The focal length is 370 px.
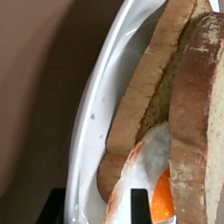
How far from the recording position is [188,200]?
0.188 m

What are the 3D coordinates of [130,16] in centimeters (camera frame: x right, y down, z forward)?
(1.0, -5.0, 19.2)

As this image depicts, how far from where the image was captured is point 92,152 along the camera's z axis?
18.6 centimetres

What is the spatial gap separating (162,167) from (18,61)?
0.304 feet

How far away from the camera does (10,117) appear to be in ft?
0.483

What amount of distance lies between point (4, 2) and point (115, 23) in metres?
0.045

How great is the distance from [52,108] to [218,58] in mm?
79

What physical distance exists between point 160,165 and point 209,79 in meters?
0.055

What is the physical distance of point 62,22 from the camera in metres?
0.163

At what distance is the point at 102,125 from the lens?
193mm

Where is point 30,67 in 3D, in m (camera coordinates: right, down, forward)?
(-0.033, -0.018, 0.151)

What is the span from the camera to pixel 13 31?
13.9 cm

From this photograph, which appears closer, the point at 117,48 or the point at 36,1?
the point at 36,1

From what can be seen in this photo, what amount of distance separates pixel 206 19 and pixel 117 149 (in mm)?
78

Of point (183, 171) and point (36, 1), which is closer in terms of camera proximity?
point (36, 1)

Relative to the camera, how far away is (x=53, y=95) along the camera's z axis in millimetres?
168

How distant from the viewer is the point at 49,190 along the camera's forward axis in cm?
18.2

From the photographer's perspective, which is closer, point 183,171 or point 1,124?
point 1,124

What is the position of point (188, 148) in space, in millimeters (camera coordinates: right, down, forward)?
(35, 16, 172)

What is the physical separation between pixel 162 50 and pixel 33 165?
0.082 meters

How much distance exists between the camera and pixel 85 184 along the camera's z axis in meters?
0.181
